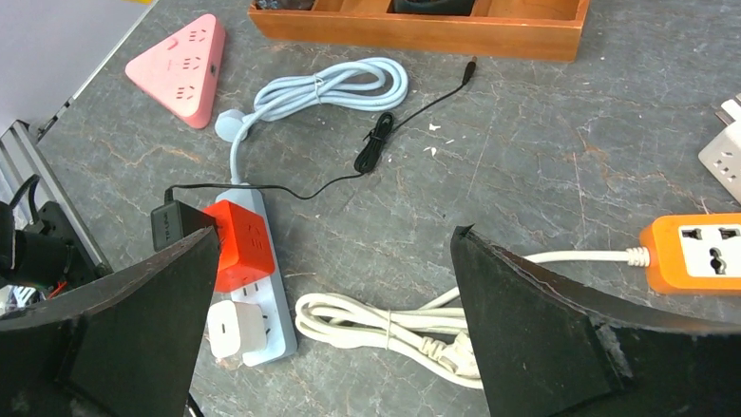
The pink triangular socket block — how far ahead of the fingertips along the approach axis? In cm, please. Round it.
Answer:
approximately 35 cm
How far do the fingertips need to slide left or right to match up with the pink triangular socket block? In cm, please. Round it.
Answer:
left 20 cm
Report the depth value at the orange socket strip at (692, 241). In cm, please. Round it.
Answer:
approximately 27 cm
